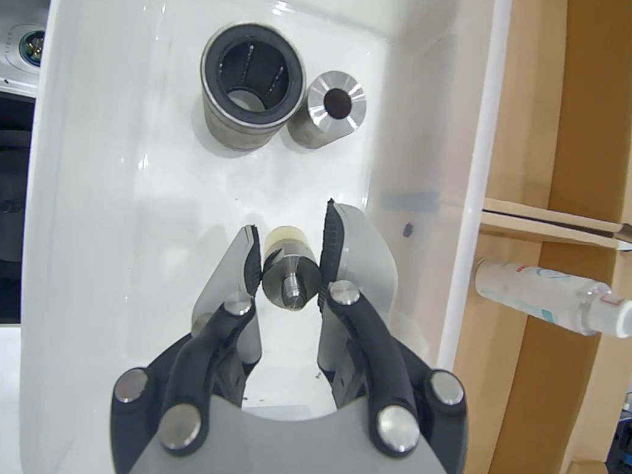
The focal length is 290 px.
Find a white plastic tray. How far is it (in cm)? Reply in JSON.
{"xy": [138, 202], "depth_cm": 19.4}
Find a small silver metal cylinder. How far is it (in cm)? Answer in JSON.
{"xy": [332, 111], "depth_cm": 17.8}
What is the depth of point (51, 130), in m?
0.10
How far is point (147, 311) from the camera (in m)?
0.20
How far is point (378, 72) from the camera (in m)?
0.23
